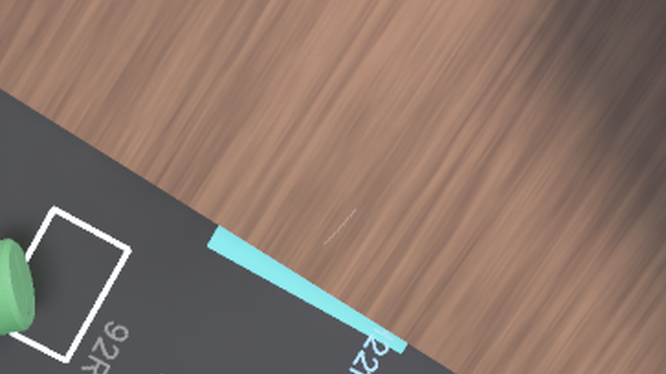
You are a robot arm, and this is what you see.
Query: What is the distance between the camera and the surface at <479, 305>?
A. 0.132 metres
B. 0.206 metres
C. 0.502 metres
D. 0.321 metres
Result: D
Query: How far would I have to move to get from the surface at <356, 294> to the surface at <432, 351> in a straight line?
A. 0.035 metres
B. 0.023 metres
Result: A
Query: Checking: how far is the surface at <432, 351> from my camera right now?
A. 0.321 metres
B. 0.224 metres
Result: A
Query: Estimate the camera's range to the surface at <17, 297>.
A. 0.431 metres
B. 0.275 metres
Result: B
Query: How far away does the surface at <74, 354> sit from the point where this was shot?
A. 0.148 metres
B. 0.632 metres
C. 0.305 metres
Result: C
